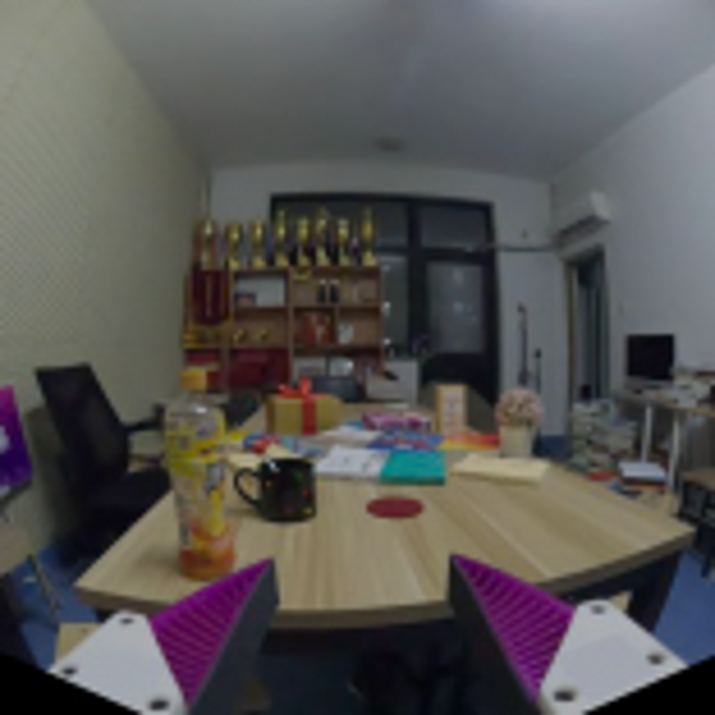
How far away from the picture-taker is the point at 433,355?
13.014ft

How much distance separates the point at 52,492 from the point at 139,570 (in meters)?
1.724

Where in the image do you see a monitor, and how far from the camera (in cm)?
(657, 364), 235.1 cm

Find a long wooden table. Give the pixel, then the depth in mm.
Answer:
(355, 547), 453 mm

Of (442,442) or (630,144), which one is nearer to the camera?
(442,442)

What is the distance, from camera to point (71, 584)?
115.6 centimetres

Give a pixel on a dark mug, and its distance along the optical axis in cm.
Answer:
(281, 483), 53.0 cm

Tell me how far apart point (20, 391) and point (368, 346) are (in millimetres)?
2836

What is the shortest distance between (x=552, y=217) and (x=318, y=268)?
2.567m

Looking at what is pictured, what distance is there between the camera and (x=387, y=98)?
106.08 inches

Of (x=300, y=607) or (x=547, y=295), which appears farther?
(x=547, y=295)

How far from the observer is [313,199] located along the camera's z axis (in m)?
3.863

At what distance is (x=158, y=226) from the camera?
9.041 feet

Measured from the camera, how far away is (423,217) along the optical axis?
3.969 metres

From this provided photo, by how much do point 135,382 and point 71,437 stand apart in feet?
4.406

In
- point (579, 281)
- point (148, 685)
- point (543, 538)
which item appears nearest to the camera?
point (148, 685)

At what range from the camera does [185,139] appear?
299.2 cm

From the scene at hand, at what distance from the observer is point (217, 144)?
3.212 m

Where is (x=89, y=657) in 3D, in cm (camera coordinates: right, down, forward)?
(-7.2, 7.5, 6.2)

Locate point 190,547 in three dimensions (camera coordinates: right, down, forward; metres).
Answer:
(-0.175, 0.191, 0.355)
